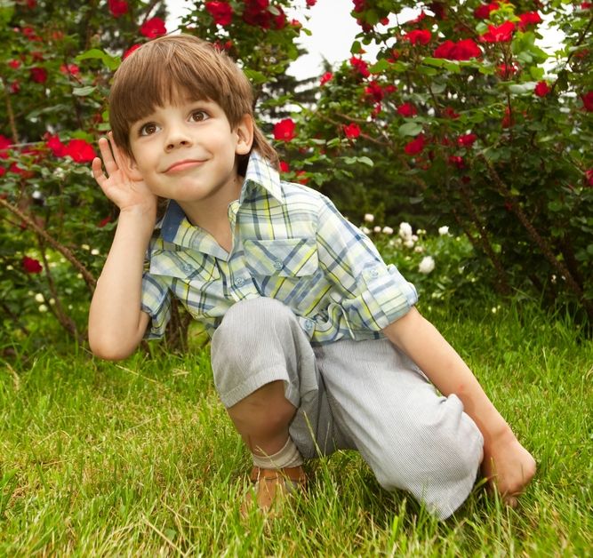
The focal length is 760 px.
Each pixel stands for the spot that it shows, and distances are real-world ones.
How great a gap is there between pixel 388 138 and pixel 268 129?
695 millimetres

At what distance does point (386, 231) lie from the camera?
500 cm

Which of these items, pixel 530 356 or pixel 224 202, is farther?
pixel 530 356

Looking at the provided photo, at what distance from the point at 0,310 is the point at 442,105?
7.38 feet

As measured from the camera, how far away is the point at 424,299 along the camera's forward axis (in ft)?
12.2

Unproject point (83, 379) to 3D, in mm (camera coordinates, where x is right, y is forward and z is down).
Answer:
(-754, 2689, 357)

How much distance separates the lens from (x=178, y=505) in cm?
158

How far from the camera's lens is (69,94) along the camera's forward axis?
3203 mm

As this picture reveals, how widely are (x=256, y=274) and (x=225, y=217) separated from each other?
16 centimetres

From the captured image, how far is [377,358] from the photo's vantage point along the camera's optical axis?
164cm

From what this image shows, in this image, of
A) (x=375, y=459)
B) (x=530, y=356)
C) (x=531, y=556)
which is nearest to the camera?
(x=531, y=556)

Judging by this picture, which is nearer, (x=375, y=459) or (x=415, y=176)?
(x=375, y=459)

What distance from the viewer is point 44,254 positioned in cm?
337

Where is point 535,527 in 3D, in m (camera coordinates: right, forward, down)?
(0.45, 1.43, 0.47)

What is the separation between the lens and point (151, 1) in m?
3.43

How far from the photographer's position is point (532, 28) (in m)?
3.03

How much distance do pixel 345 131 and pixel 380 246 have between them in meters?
2.11

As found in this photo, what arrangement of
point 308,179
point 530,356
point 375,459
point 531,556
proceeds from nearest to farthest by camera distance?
point 531,556, point 375,459, point 530,356, point 308,179

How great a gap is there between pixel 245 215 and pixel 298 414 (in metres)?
0.46

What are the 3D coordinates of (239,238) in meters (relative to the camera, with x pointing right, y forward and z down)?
(-0.12, 1.67, -0.09)

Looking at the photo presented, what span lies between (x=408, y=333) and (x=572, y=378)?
101cm

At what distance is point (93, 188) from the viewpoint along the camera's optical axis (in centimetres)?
327

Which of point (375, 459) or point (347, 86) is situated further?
point (347, 86)
